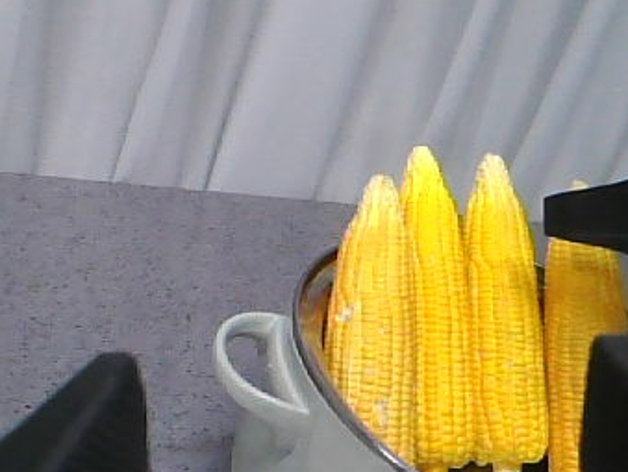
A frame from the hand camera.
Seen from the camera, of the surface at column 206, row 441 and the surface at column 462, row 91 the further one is the surface at column 462, row 91.
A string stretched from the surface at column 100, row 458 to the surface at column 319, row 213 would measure 758 mm.
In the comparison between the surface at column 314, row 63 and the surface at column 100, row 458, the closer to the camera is the surface at column 100, row 458.
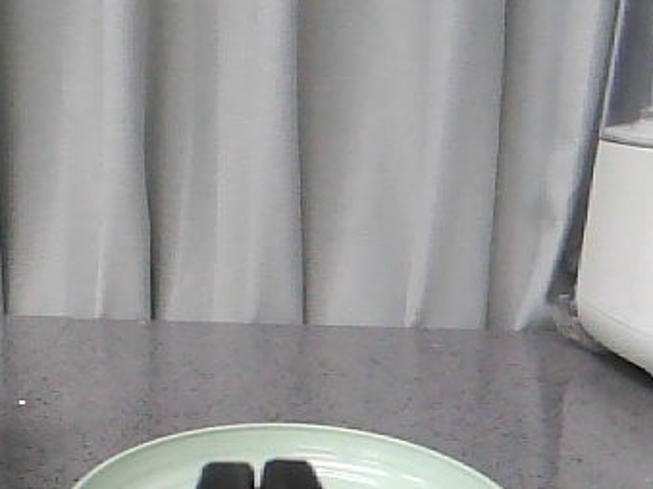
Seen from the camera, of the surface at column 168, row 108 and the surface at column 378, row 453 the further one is the surface at column 168, row 108.
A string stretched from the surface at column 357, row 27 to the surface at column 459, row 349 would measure 269 mm.
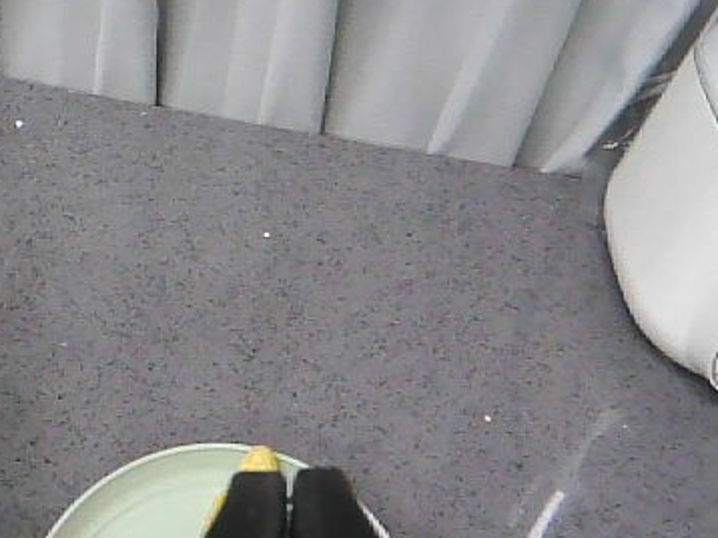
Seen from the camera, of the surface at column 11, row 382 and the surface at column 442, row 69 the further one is the surface at column 442, row 69.
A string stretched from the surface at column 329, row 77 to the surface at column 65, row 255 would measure 242 mm.
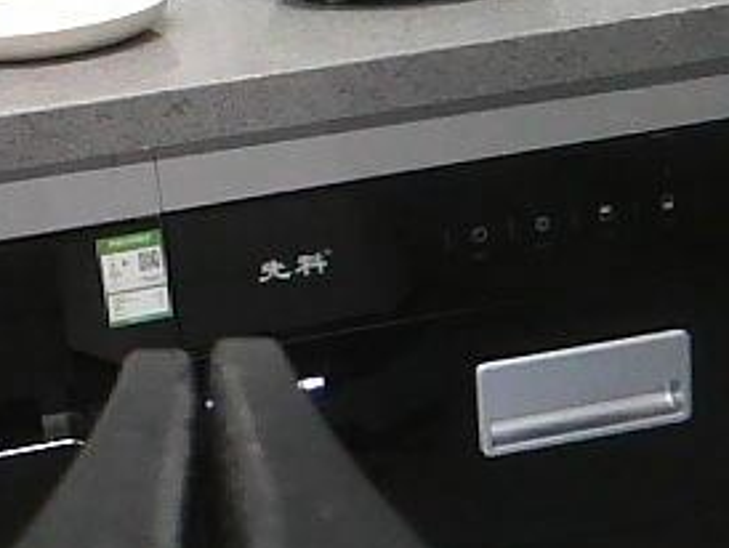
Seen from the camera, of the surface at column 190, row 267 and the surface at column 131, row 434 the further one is the surface at column 190, row 267.
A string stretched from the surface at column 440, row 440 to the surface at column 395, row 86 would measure 281 mm.
